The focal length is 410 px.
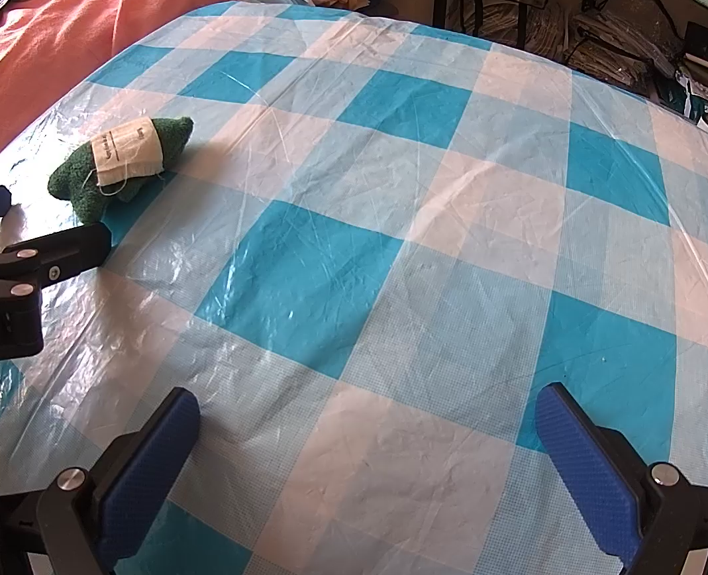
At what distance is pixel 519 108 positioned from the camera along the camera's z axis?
0.614ft

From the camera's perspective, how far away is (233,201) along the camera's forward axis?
6.19 inches

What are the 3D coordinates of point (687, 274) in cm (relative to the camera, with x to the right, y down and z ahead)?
(13.9, -0.5, 12.8)

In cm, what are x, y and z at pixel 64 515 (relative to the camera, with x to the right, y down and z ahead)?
(-5.2, 4.1, 5.1)

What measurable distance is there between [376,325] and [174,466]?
72 millimetres

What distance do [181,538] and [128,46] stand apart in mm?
366

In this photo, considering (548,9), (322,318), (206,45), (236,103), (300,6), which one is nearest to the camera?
(322,318)

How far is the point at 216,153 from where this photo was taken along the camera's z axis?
175mm

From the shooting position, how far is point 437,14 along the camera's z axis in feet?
3.02

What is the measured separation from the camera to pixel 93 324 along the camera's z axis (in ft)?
0.42

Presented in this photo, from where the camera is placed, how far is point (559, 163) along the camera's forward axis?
0.16m

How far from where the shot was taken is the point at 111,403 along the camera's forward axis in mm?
112

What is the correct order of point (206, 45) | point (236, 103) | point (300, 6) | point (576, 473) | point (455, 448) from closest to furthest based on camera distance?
point (576, 473)
point (455, 448)
point (236, 103)
point (206, 45)
point (300, 6)

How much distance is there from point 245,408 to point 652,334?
13.9cm

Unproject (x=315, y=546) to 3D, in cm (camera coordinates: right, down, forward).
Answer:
(-1.1, 6.8, 9.1)

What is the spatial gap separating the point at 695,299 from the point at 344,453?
0.15m

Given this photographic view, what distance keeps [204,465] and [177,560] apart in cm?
3.1

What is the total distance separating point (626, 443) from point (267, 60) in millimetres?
257

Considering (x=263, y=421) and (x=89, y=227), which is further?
(x=89, y=227)

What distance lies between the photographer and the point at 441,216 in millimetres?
148

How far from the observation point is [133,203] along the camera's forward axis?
0.16 meters

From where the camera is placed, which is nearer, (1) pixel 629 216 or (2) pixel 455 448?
(2) pixel 455 448
